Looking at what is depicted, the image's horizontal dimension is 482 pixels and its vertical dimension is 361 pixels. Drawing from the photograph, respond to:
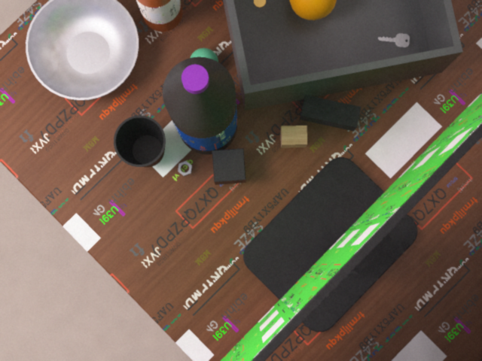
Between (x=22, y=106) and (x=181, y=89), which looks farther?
(x=22, y=106)

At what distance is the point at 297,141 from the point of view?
117.5 centimetres

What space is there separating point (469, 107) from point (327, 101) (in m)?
0.22

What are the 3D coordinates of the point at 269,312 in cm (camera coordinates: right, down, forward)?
(3.6, 16.2, 99.6)

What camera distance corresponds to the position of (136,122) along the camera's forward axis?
113.8cm

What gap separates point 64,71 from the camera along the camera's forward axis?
121.3 centimetres

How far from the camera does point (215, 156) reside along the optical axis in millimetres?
1158

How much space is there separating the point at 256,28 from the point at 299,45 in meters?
0.07

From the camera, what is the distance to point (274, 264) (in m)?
1.18

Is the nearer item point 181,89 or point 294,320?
point 294,320

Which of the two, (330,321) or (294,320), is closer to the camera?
(294,320)

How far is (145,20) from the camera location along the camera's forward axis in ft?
3.95

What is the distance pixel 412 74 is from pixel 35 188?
0.58m

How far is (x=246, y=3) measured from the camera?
1224 mm

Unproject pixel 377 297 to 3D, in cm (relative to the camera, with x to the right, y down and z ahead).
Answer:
(19.9, 17.0, 118.1)

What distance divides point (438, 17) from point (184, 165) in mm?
421

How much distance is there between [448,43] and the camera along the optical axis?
3.668 ft
